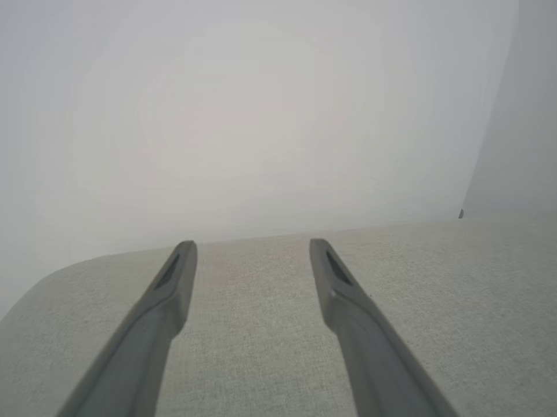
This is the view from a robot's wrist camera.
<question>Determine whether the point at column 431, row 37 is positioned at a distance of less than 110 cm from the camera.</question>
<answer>yes</answer>
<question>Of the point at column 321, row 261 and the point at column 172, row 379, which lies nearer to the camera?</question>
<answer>The point at column 321, row 261.</answer>
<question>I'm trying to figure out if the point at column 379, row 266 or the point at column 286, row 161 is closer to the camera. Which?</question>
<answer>That's the point at column 379, row 266.</answer>
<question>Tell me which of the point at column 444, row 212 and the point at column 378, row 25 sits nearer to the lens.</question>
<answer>The point at column 378, row 25 is the nearer one.</answer>
